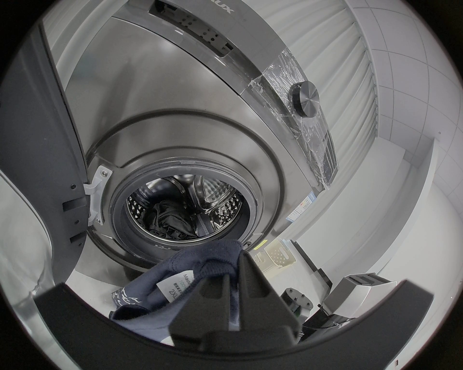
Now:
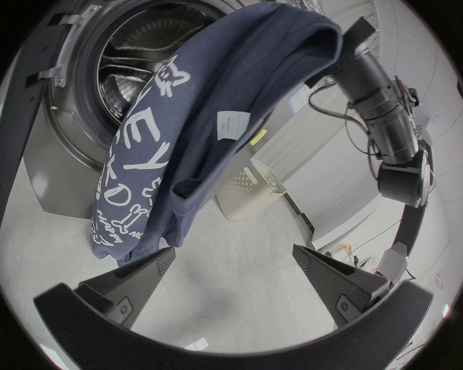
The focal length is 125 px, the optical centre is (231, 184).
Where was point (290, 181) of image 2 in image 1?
[303, 237]
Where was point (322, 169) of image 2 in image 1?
[336, 221]
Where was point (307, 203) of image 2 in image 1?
[323, 259]
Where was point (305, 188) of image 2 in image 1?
[320, 243]
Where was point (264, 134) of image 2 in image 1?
[265, 241]
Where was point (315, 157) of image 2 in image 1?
[328, 210]
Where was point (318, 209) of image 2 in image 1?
[335, 263]
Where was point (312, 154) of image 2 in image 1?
[324, 207]
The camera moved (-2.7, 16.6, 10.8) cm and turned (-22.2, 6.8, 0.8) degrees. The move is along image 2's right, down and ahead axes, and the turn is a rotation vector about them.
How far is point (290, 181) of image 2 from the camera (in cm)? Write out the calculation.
Same point in image 1: (303, 237)
Lens distortion: too large to triangulate
Depth ~ 240.8 cm
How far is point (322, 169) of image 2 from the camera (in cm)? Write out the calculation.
Same point in image 1: (336, 221)
Lens distortion: too large to triangulate
Depth ~ 203.5 cm
